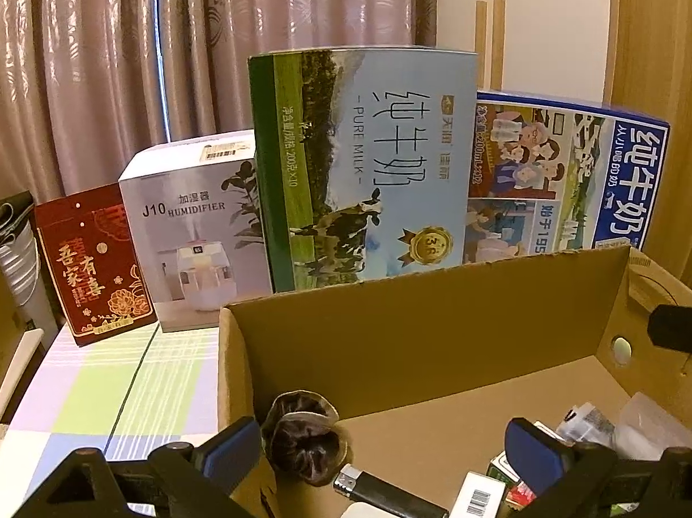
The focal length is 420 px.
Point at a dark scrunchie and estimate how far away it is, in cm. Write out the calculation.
Position in the image: (304, 443)
Edge pixels: (282, 393), (326, 484)
Span in the image = √((326 - 282)² + (484 - 393)²) = 101 px
Physical span ≈ 7.3 cm
Distance = focal length · physical span / span in the image = 420 · 7.3 / 101 = 30.4 cm
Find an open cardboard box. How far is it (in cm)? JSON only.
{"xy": [423, 335], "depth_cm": 30.8}
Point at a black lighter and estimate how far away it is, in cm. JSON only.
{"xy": [389, 496], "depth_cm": 27.0}
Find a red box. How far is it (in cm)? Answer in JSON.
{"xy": [92, 262], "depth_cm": 36.3}
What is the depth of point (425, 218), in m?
0.41
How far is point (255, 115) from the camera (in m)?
0.32
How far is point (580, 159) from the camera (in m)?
0.43
